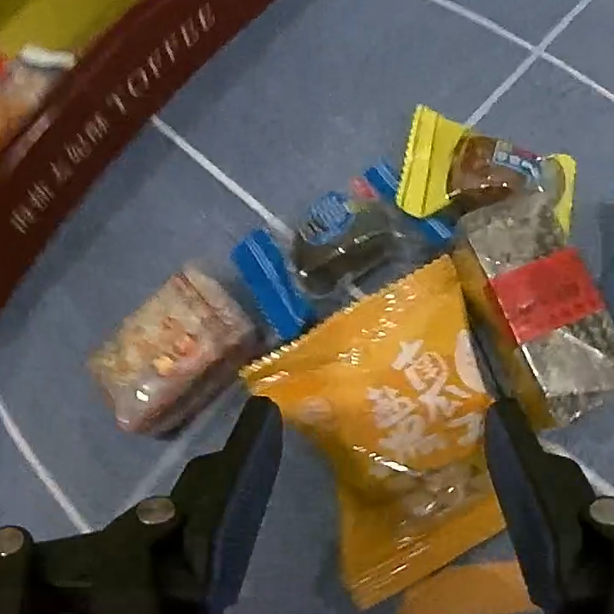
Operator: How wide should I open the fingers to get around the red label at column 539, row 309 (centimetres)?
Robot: 1.8 centimetres
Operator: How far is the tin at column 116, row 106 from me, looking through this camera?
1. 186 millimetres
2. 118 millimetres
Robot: 1. 186 millimetres
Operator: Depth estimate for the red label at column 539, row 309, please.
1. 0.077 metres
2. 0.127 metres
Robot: 2. 0.127 metres
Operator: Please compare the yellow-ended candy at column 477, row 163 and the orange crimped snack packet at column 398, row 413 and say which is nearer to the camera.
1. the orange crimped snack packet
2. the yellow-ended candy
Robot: 1. the orange crimped snack packet
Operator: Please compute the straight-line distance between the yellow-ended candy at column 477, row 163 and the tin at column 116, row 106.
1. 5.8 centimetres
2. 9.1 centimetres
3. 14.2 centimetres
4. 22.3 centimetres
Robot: 3. 14.2 centimetres
